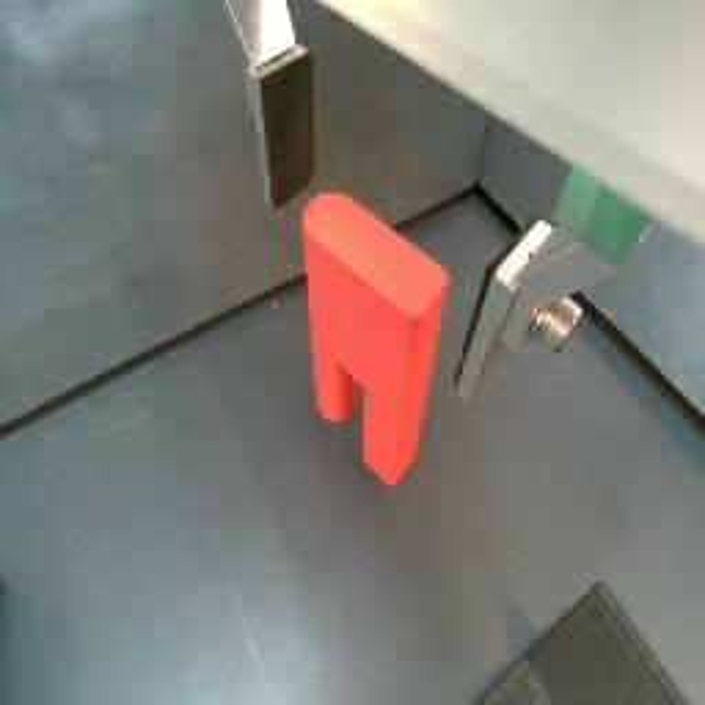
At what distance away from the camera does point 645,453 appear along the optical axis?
0.777ft

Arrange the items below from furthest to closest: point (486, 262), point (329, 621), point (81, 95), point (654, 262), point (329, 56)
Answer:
point (486, 262), point (329, 56), point (654, 262), point (81, 95), point (329, 621)

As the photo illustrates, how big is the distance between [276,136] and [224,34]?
153 millimetres

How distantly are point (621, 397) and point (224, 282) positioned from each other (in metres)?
0.248

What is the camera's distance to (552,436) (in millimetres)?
242

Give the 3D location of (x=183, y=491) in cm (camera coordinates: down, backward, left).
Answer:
(5.4, -22.8, 8.5)

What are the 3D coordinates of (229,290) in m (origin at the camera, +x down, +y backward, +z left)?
(-0.031, -0.276, 0.073)

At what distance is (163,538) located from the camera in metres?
0.216

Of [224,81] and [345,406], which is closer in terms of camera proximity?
[345,406]

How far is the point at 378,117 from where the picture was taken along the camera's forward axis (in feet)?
0.991

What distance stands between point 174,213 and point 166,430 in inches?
3.86

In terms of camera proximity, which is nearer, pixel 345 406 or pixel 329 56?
pixel 345 406

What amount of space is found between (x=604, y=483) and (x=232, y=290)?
0.759 ft

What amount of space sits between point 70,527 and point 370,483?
15.5cm

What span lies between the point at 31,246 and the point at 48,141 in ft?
0.144

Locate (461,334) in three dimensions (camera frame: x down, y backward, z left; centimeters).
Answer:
(-1.0, -27.5, -7.4)

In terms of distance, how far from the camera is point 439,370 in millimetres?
265

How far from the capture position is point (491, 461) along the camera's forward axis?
0.235 metres

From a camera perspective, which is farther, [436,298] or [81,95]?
[81,95]

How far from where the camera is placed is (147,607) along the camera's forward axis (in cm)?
20.0

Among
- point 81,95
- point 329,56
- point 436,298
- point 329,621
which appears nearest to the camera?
point 436,298

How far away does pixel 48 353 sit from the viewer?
0.242 metres

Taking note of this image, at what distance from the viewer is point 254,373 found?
264 millimetres
